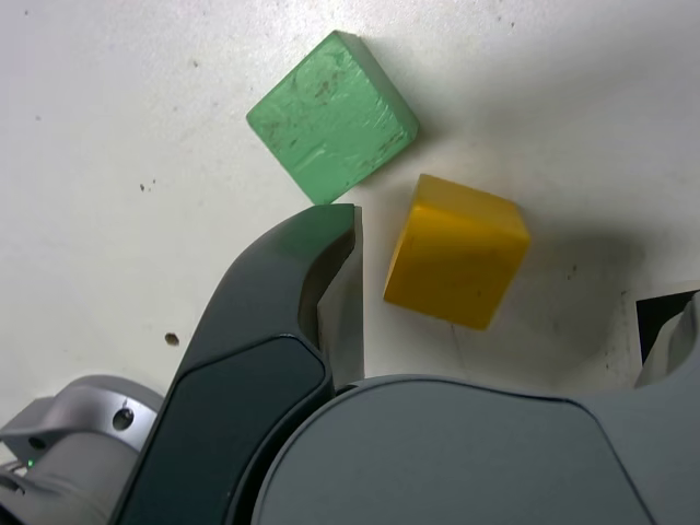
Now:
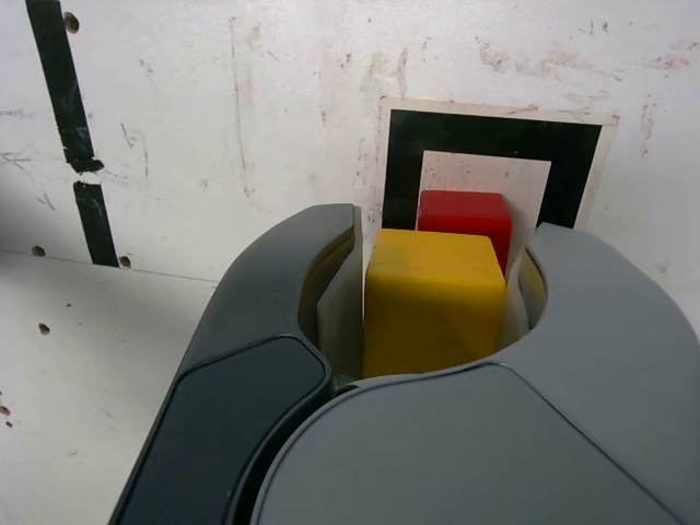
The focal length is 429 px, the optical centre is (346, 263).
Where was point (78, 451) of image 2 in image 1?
out of view
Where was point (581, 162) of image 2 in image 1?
out of view
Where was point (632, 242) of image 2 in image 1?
out of view
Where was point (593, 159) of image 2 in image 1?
out of view
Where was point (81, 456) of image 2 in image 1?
out of view
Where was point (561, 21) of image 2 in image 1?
out of view
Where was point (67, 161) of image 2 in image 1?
hidden
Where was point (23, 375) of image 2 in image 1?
out of view
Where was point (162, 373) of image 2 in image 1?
out of view
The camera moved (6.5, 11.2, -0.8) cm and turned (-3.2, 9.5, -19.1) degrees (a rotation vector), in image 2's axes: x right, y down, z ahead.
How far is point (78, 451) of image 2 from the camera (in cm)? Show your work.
In image 1: out of view, so can't triangulate
Depth ≈ 37.0 cm
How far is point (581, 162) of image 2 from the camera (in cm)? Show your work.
In image 1: out of view, so can't triangulate
Depth ≈ 20.0 cm
